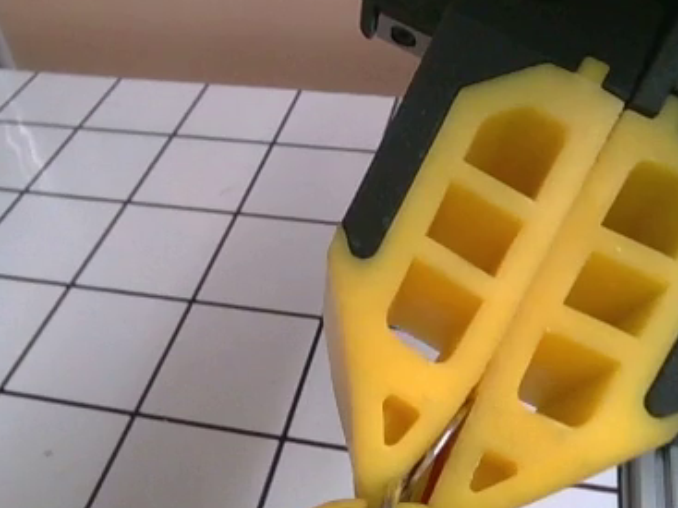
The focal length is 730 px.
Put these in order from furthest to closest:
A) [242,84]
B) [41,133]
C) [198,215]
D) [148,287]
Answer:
[242,84] → [41,133] → [198,215] → [148,287]

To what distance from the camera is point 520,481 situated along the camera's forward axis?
94 millimetres

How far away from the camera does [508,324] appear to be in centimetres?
9.5

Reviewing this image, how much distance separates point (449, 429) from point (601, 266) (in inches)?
1.17

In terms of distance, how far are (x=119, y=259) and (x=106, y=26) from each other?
0.367 metres

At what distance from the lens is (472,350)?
0.095 m

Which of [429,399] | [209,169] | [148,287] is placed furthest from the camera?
[209,169]

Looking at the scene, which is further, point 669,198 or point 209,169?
point 209,169

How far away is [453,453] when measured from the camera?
0.314 ft

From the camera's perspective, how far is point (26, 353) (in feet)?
1.691

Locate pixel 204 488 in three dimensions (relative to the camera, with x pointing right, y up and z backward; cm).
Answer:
(-7.9, -13.8, -42.8)

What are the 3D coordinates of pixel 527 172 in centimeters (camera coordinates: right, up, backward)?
(2.6, 1.1, -10.1)

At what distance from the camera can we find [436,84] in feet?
0.317

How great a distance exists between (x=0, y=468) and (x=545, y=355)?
43.8cm

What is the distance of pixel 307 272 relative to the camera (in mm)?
552

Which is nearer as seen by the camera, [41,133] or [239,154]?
[239,154]

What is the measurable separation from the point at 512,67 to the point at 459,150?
0.043 feet

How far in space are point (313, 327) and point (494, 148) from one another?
0.418 m

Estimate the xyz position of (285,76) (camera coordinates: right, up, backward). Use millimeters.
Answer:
(-58, 193, -806)

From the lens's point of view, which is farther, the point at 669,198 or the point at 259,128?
the point at 259,128

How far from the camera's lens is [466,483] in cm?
9.5

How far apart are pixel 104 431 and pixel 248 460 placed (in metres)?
0.098

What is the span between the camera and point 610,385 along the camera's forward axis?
93 millimetres
